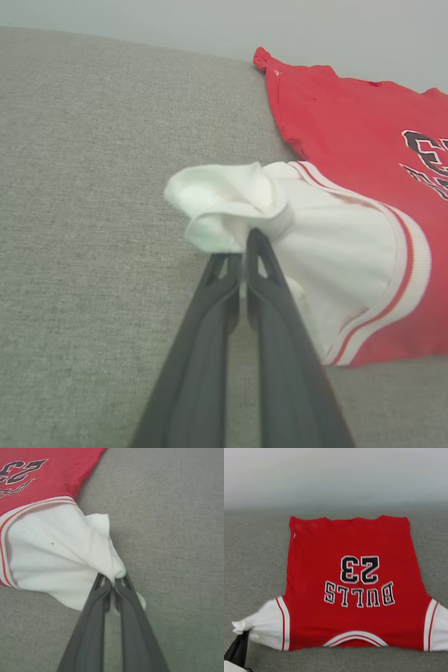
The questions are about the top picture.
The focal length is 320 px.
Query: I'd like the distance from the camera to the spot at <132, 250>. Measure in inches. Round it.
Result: 7
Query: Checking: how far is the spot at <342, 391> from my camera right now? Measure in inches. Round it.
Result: 6
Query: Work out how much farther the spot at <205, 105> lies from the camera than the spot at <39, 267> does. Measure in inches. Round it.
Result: 5
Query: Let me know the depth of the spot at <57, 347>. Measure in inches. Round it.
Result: 6
